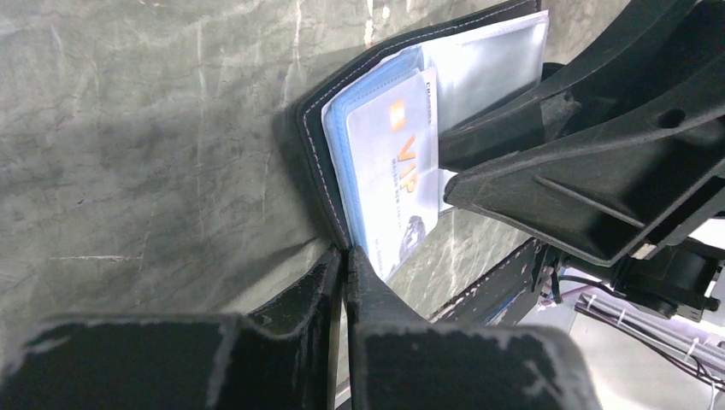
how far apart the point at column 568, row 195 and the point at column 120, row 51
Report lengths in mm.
160 mm
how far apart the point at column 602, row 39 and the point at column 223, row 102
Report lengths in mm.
168 mm
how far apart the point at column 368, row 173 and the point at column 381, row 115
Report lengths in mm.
22 mm
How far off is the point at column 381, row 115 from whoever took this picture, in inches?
5.5 in
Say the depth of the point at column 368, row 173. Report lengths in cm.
14.1 cm
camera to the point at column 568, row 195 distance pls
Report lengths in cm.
15.0 cm
